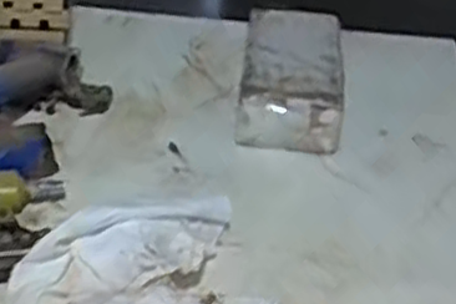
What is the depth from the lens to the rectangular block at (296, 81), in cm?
93.6
